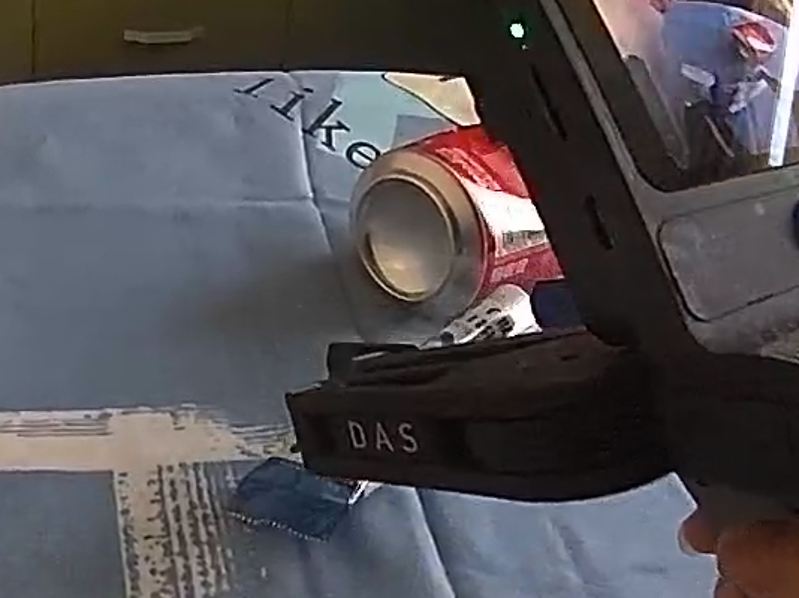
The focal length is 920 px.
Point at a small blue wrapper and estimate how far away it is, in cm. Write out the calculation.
Location: (291, 497)
Edges: (240, 478), (344, 520)
Size in the image = sqrt((344 - 240)^2 + (520 - 478)^2) = 112 px
Physical size: about 3.3 cm
Depth = focal length * physical size / size in the image = 920 * 3.3 / 112 = 27.1 cm
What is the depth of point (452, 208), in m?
0.317
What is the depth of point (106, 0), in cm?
143.1
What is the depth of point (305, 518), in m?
0.266
